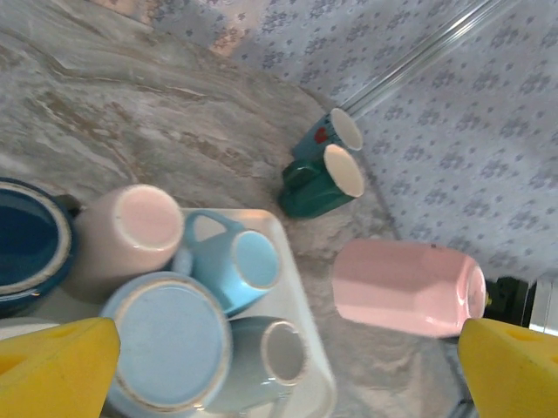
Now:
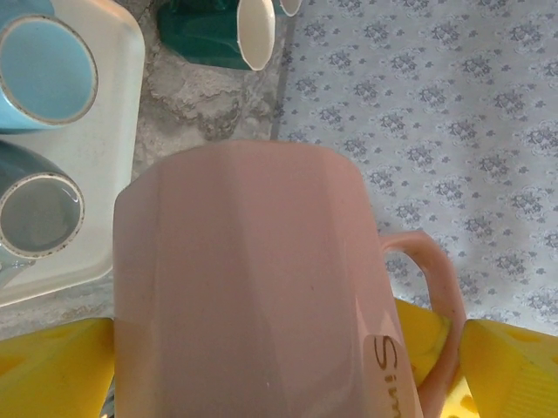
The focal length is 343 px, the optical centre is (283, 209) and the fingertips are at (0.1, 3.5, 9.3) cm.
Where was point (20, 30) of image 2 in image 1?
[237, 243]
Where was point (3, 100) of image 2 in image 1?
[243, 284]
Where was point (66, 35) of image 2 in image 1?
[255, 234]
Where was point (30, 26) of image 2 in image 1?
[240, 238]
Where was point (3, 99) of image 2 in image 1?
[242, 284]
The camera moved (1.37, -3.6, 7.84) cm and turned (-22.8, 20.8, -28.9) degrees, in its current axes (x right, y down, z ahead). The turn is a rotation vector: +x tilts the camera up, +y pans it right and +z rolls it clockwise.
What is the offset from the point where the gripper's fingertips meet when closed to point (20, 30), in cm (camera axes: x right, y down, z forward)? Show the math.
Match in image 1: (237, 243)
Lens distortion: small
With the camera's turn undone = (237, 243) rotated by (22.8, -20.8, 28.9) degrees = (119, 34)
Parallax in x = 119 - 20 = 99 px
Pixels from centre = 119 - 283 = -164 px
Depth = (focal length × move right - pixels from centre × move ahead) / parallax = (343 × 1.37 - (-164) × 7.84) / 99 = (469.91 - (-1285.76)) / 99 = 1755.67 / 99 = 17.7 cm
Right of the camera ≈ -13.7 cm
Down from the camera ≈ -9.3 cm
From the fingertips = (right, down, depth) - fingertips = (-13.7, -9.3, 17.7) - (0.1, 3.5, 9.3) = (-13.8, -12.8, 8.4) cm
If I closed now, would that point be between the fingertips? no
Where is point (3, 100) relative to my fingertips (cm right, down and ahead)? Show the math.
Match in image 1: (243, 284)
Lens distortion: small
With the camera's turn undone = (243, 284) rotated by (22.8, -20.8, 28.9) degrees = (108, 83)
Parallax in x = 108 - 3 = 105 px
Pixels from centre = 108 - 283 = -175 px
Depth = (focal length × move right - pixels from centre × move ahead) / parallax = (343 × 1.37 - (-175) × 7.84) / 105 = (469.91 - (-1372)) / 105 = 1841.91 / 105 = 17.5 cm
Right of the camera = (x - centre x) × depth / focal length = (3 - 283) × 17.5 / 343 = -14.3 cm
Down from the camera = (y - centre y) × depth / focal length = (100 - 209) × 17.5 / 343 = -5.6 cm
From the fingertips = (right, down, depth) - fingertips = (-14.3, -5.6, 17.5) - (0.1, 3.5, 9.3) = (-14.4, -9.1, 8.2) cm
If I closed now, would that point be between the fingertips? no
